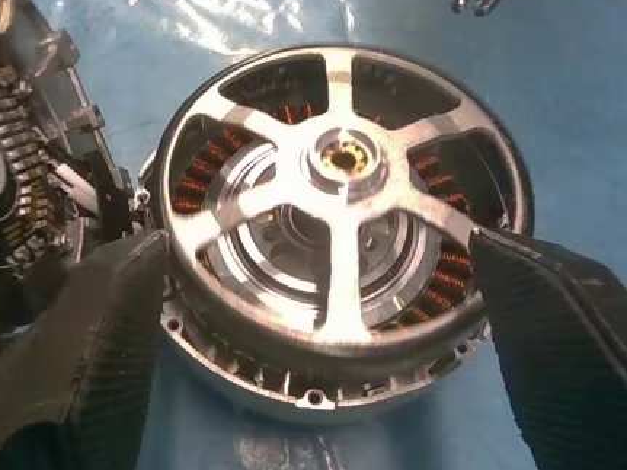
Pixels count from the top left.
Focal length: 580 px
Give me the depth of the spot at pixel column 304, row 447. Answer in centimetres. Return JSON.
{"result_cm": 14.7}
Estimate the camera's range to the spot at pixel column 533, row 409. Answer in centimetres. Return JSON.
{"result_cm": 8.6}
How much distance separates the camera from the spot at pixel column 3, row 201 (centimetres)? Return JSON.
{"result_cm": 9.2}
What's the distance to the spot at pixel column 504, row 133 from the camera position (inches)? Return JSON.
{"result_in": 5.4}
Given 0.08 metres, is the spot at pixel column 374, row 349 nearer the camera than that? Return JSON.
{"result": false}
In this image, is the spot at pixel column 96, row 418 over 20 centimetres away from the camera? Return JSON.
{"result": false}
